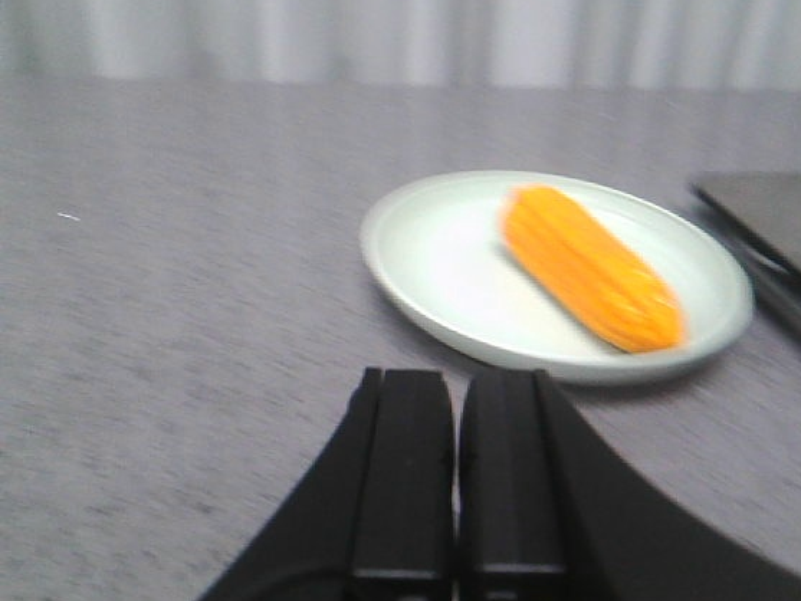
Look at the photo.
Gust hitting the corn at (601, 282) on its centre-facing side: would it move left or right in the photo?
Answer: right
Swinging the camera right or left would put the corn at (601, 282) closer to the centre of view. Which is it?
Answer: right
